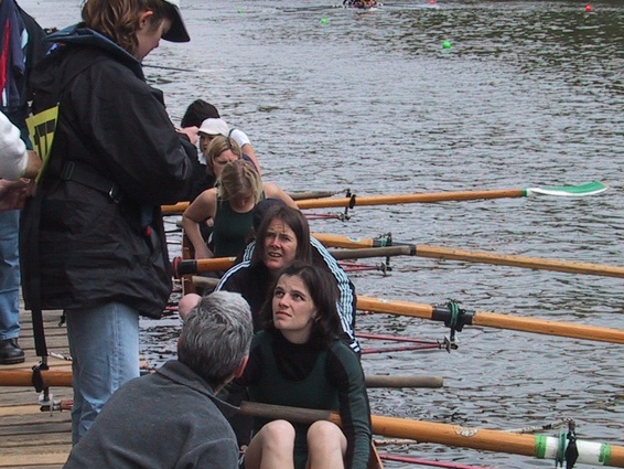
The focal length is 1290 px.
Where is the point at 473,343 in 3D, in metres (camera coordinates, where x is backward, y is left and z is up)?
(-10.11, -1.25, -0.85)

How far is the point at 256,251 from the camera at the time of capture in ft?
19.7

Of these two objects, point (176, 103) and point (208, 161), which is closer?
point (208, 161)

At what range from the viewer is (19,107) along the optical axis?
626 centimetres

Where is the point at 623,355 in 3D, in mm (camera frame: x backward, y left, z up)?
(-9858, -2341, -914)

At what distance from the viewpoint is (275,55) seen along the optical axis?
119ft

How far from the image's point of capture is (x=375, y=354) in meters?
9.70

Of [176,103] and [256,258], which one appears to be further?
[176,103]

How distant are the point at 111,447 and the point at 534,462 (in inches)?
192

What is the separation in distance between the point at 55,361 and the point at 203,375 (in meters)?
3.48

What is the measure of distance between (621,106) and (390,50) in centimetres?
1440

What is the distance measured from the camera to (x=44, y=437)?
5.74 metres

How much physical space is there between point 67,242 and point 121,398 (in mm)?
730

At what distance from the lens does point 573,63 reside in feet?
100

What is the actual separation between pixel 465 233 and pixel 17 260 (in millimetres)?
7964

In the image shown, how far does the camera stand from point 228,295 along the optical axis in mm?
3711

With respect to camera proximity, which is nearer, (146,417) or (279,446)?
(146,417)

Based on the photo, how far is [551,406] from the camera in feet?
28.6

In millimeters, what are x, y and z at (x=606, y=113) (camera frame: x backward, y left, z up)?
(-22487, -5062, 2087)

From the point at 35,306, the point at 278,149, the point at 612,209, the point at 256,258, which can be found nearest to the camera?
the point at 35,306

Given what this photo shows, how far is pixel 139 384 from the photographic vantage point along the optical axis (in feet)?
11.7

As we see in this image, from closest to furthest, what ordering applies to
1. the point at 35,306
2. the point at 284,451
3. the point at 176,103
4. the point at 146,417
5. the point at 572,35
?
the point at 146,417, the point at 35,306, the point at 284,451, the point at 176,103, the point at 572,35

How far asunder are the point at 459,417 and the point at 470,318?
1.21 metres
